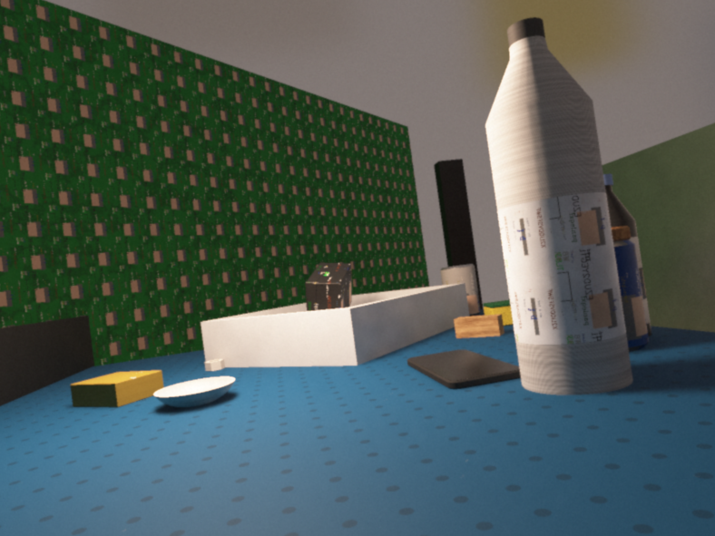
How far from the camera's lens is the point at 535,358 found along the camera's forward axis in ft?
1.34

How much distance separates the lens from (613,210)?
0.59 metres

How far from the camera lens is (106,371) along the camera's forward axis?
947 mm

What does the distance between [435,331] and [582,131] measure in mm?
508

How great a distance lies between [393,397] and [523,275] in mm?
160

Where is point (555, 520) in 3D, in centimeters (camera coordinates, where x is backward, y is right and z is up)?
(-21.2, 8.4, -10.7)

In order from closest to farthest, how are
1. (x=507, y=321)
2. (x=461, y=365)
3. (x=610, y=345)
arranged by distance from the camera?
(x=610, y=345) → (x=461, y=365) → (x=507, y=321)

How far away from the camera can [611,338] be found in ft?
1.28

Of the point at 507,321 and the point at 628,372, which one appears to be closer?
the point at 628,372

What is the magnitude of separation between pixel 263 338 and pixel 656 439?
55.2 centimetres

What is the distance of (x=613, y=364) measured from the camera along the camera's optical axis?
15.30 inches

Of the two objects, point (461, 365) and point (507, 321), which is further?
point (507, 321)

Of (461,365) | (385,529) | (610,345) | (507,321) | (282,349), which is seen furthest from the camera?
(507,321)

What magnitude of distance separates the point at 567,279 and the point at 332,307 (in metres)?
0.51

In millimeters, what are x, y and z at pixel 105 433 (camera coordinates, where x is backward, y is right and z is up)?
(-465, -234, -154)

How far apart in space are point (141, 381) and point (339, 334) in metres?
0.25

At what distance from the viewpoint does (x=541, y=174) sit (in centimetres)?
39.3

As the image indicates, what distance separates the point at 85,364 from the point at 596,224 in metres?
1.01

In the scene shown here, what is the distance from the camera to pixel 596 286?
38.8cm

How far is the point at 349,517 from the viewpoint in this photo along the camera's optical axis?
0.784 ft

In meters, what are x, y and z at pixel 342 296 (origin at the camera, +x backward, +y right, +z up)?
(-0.860, -0.026, -0.049)

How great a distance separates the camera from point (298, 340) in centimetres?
70.3
